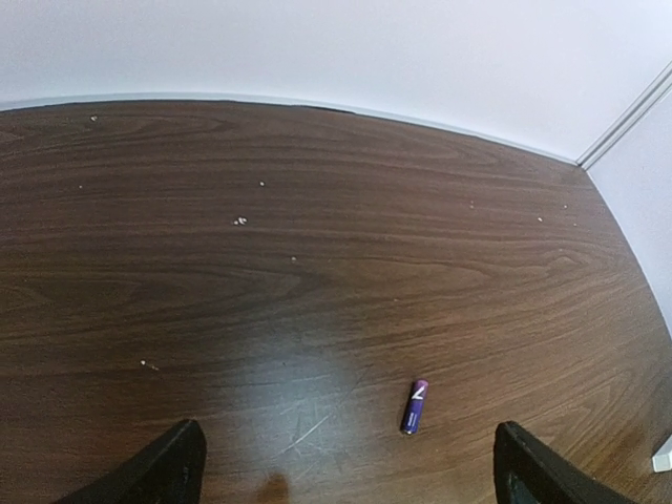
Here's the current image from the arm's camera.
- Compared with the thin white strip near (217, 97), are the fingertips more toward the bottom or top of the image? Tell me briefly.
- The fingertips are nearer the bottom of the image than the thin white strip near (217, 97).
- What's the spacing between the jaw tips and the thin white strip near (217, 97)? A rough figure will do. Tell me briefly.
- About 16 in straight-line.
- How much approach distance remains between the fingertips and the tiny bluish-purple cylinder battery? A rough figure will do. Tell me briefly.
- 5 in ahead.
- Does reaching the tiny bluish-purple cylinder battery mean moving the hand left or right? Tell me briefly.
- Looks like right.
